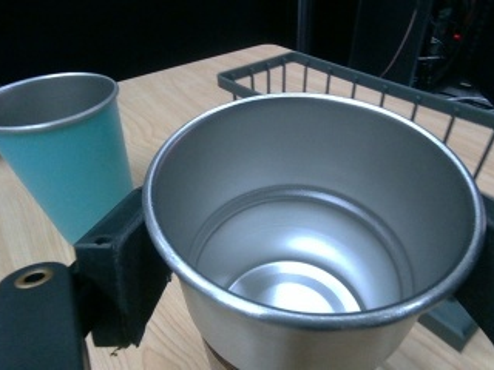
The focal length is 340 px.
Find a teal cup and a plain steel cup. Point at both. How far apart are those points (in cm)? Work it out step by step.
Teal cup: pixel (70, 148), depth ≈ 19.9 cm
Plain steel cup: pixel (314, 207), depth ≈ 12.7 cm
Offset in the image plane ≈ 13.8 cm
Depth offset = 19.9 − 12.7 = 7.2 cm
Straight-line distance = √(offset in the image plane² + depth offset²) = √(13.8² + 7.2²) = 15.6 cm
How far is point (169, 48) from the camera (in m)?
1.160
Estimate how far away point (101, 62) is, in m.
1.024
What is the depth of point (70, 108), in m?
0.251
